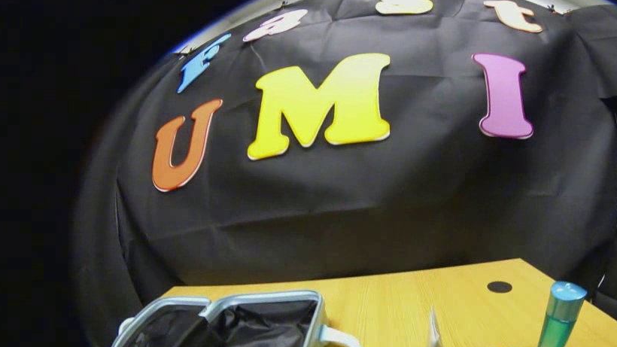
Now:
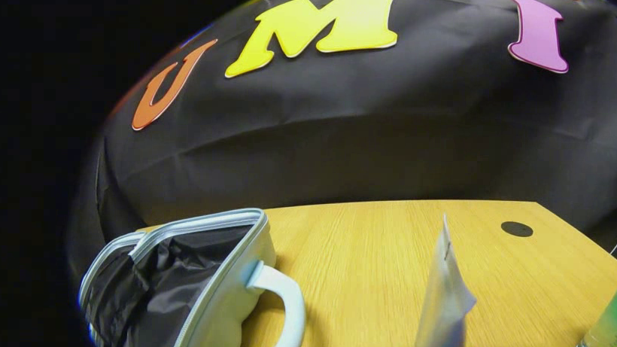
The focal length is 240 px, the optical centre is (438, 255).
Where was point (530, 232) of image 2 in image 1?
[509, 288]
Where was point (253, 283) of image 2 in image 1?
[323, 338]
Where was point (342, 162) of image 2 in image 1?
[362, 244]
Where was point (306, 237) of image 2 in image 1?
[343, 306]
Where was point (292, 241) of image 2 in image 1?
[333, 309]
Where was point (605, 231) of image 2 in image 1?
[588, 270]
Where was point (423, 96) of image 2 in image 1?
[417, 186]
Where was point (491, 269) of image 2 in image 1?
[478, 321]
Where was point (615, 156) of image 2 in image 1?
[584, 204]
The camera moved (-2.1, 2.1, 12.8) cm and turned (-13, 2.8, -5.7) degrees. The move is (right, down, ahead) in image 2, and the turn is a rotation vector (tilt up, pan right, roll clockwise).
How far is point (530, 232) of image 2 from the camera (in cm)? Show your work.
In image 1: (509, 288)
Lens distortion: too large to triangulate
Depth by eye ≈ 35.3 cm
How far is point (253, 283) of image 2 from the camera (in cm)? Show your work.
In image 1: (323, 338)
Lens distortion: too large to triangulate
Depth by eye ≈ 15.9 cm
